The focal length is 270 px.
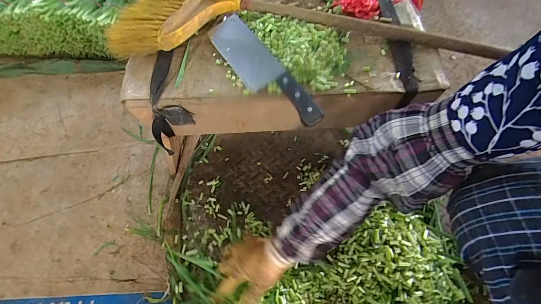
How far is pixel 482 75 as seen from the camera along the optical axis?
26.6cm

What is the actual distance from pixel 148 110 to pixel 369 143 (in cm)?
33.8

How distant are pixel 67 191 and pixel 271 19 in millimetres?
583

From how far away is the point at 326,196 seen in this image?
399 millimetres

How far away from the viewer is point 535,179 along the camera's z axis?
256 millimetres

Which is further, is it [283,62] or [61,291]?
[61,291]

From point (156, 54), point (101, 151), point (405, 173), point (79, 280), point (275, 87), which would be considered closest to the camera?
point (405, 173)

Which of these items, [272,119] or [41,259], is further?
[41,259]

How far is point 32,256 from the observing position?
536mm

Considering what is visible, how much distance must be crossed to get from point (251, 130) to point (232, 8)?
22.4 cm

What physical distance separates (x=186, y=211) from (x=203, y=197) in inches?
1.88

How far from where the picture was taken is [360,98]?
43.4 centimetres

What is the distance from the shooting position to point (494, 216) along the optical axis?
0.26 m

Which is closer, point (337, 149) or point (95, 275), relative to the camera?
point (95, 275)

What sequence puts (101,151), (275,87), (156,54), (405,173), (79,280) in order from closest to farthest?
1. (405,173)
2. (275,87)
3. (156,54)
4. (79,280)
5. (101,151)

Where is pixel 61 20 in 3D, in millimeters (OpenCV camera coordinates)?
(-541, -340, 685)

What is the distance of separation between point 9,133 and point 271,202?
0.70m

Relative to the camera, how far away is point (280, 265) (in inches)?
17.23

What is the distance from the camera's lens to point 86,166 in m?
0.64

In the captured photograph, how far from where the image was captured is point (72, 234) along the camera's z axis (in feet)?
1.85

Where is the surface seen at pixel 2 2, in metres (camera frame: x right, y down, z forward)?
(-0.723, -0.403, 0.707)

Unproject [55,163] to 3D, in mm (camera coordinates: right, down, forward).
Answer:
(-524, 28, 640)

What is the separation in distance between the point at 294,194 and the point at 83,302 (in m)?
0.47
